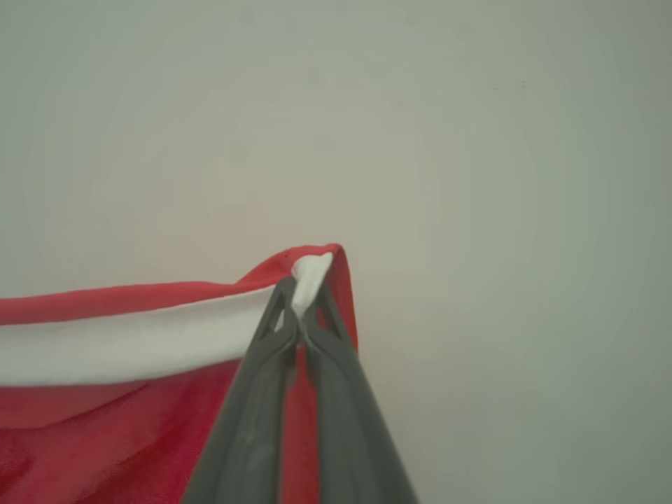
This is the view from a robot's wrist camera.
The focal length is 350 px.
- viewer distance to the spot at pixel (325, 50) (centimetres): 24.6
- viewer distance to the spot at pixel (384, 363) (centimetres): 24.7
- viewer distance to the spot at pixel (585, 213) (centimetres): 23.7
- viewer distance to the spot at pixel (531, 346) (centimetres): 24.2
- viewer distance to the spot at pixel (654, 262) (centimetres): 23.5
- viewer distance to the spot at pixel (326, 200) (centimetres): 24.8
